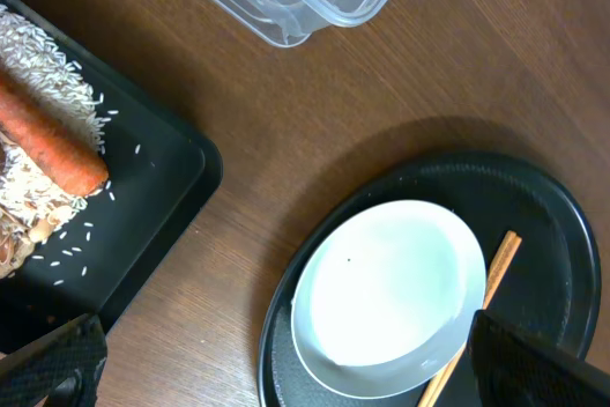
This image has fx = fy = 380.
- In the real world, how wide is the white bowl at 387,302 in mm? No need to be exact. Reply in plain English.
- In reality, the white bowl at 387,302 is 189 millimetres wide.
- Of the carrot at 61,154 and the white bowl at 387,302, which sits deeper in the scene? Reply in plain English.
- Between the white bowl at 387,302 and the carrot at 61,154, the one that lies farther from the camera is the white bowl.
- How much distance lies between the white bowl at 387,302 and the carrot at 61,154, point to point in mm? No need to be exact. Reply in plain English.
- Going straight from the white bowl at 387,302 to the carrot at 61,154 covers 285 millimetres.
